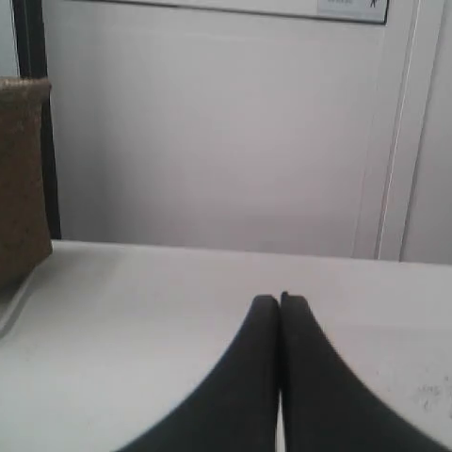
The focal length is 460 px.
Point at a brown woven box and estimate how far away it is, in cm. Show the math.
Location: (7, 179)
Edge pixels: (12, 78), (12, 283)
Span in pixels = 283 - 78 = 205 px
Physical span ≈ 25.3 cm
Distance from the camera = focal length · physical span / span in pixels = 460 · 25.3 / 205 = 56.8 cm
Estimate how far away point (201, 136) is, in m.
1.014
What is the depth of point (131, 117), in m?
1.010
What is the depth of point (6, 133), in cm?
51.4
